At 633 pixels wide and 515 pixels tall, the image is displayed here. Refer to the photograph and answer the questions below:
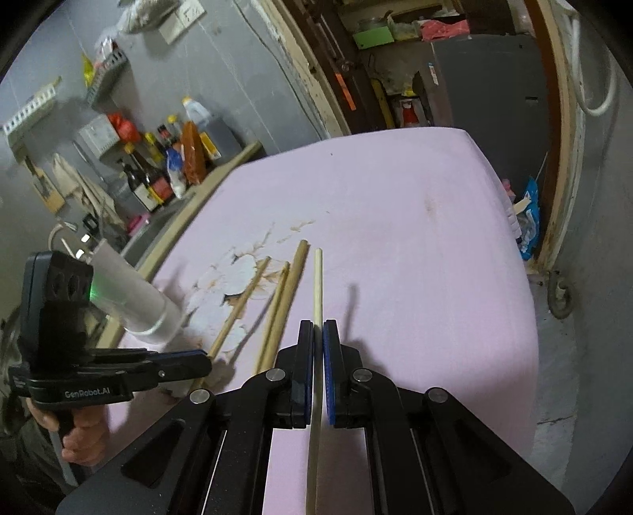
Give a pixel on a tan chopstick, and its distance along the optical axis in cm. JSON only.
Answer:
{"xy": [241, 302], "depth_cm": 21.9}

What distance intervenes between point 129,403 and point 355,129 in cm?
83.6

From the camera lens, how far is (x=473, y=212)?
0.540 feet

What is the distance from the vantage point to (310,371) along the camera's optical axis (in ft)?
0.28

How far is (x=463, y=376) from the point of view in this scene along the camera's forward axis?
10.1 centimetres

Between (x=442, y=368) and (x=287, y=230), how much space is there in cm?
20.1

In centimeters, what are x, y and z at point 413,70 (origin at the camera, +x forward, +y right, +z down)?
(119.0, 69.7, -135.6)

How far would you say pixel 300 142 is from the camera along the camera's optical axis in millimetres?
642

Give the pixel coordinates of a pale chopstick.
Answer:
(317, 285)

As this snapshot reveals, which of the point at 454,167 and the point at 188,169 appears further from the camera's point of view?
the point at 188,169

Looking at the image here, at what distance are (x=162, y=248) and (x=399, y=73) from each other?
180.4 centimetres

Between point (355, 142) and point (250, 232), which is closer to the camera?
point (250, 232)

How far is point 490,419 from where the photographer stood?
0.256 ft

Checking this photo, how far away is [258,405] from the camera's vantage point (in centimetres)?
6.3

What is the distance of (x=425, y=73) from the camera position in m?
0.76

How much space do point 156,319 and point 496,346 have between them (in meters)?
0.31

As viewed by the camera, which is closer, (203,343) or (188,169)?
(203,343)

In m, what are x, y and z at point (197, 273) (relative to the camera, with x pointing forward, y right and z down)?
(0.293, -0.152, 0.012)

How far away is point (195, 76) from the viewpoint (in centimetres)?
50.1
